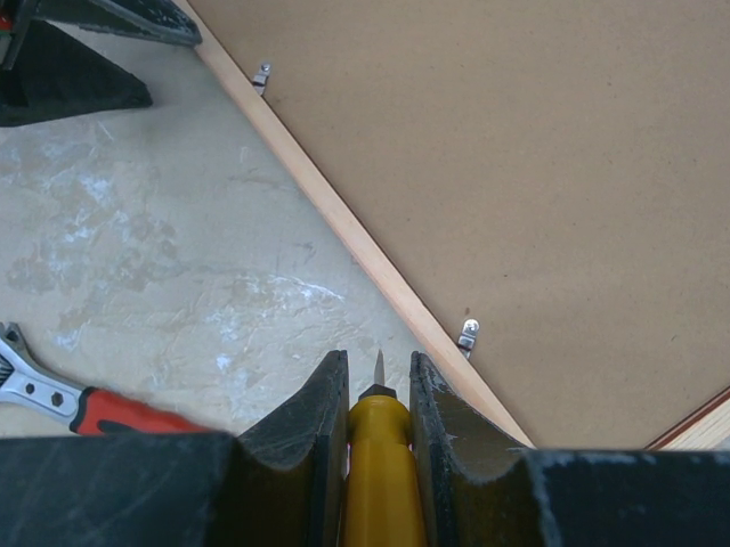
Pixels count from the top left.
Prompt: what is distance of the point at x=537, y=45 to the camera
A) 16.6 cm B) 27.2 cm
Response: B

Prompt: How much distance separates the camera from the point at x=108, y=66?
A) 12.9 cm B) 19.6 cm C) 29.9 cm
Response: C

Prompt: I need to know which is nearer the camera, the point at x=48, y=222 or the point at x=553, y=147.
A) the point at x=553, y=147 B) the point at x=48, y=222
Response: A

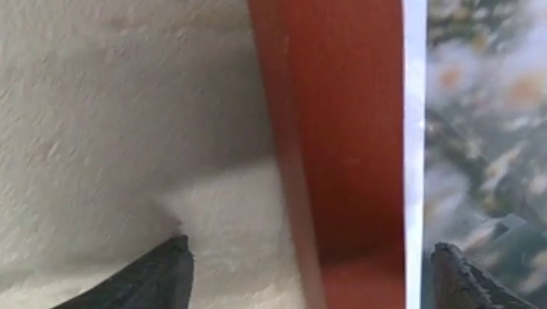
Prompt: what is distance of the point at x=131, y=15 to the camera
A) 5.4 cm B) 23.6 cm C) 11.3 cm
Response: C

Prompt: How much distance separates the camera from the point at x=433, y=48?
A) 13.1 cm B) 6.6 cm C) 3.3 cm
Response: A

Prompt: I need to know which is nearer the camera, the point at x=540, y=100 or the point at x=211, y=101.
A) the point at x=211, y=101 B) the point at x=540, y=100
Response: A

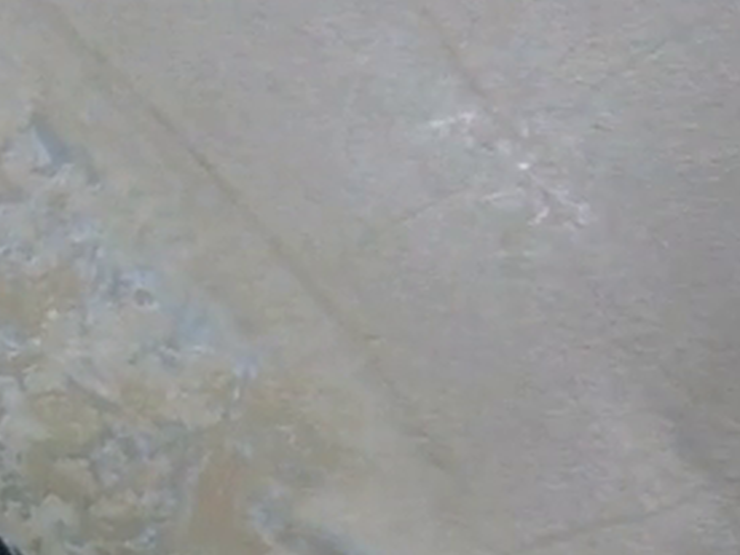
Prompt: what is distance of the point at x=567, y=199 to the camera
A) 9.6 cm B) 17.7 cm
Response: B

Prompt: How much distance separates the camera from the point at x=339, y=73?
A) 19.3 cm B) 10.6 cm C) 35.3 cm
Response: A

